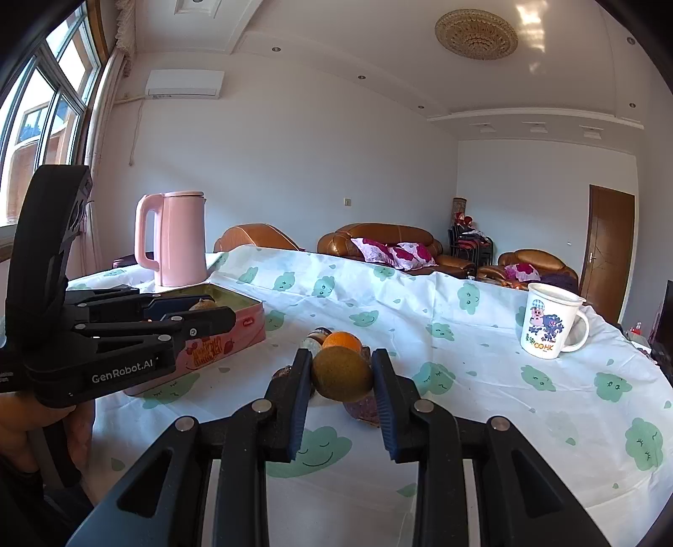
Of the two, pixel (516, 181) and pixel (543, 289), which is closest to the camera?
pixel (543, 289)
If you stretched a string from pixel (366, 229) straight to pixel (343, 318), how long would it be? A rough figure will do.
2.8 metres
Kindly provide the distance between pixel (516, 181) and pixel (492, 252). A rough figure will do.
1.3 metres
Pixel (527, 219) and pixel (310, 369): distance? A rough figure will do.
4.6 metres
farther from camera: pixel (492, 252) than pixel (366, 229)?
yep
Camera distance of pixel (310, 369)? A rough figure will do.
0.1 metres
